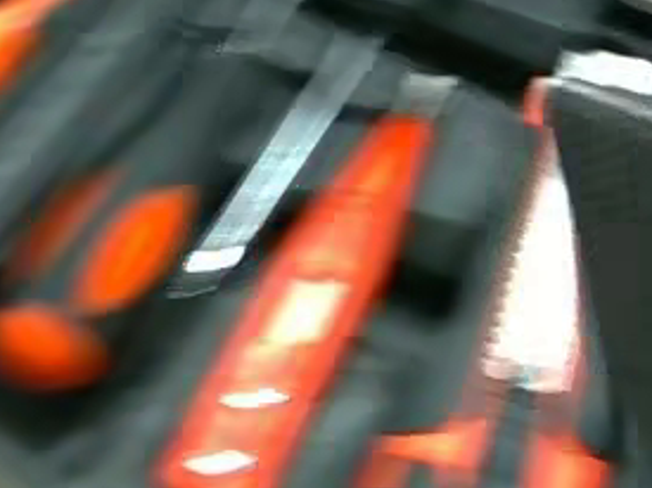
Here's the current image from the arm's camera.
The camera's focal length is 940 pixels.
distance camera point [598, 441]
197 millimetres

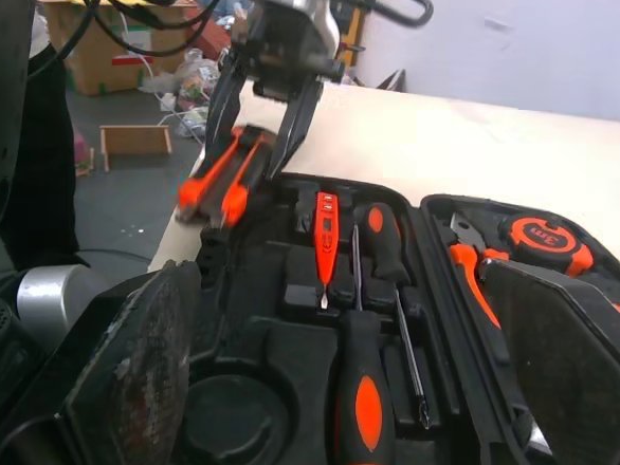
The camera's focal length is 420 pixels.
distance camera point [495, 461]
168 millimetres

